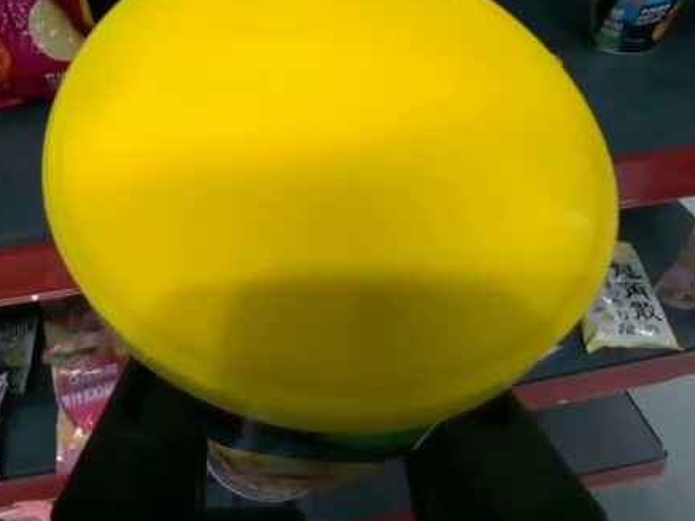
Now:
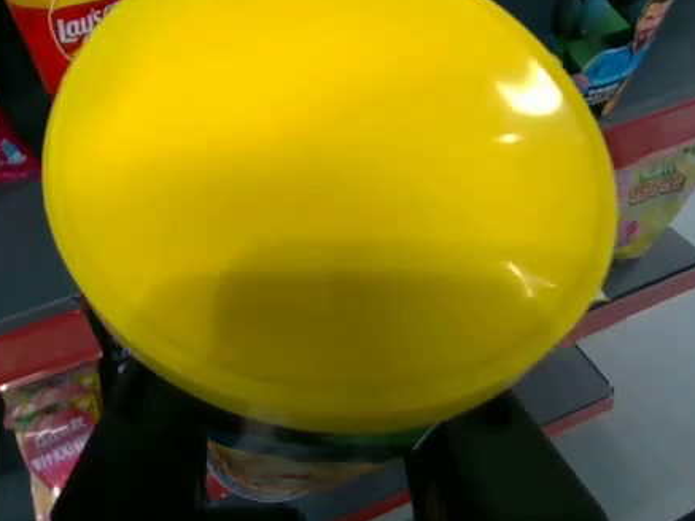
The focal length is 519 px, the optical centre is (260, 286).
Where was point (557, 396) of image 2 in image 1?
[602, 448]
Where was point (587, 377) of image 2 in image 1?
[639, 434]
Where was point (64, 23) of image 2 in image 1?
out of view
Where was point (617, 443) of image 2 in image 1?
[661, 512]
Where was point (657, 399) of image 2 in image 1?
out of view
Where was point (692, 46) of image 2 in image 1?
out of view
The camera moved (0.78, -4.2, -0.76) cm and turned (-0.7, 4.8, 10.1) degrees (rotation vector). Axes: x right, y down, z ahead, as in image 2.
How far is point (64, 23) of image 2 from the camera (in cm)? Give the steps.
Same point in image 1: out of view, so can't triangulate
Depth: about 25.4 cm
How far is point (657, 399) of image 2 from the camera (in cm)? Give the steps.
Same point in image 1: out of view, so can't triangulate
Depth: about 121.3 cm
